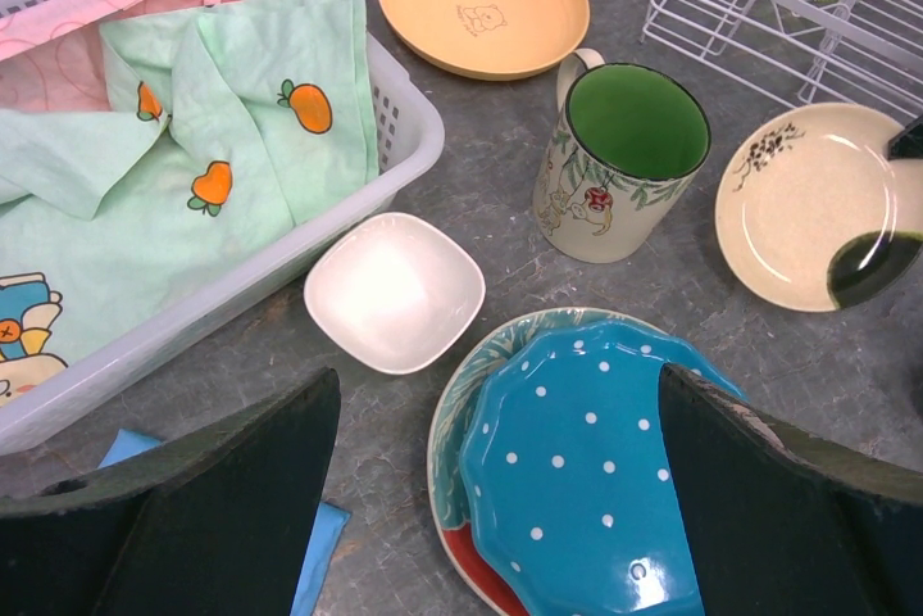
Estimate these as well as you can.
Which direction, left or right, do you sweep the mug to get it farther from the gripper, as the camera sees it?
Right
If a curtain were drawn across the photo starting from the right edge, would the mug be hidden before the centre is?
Yes
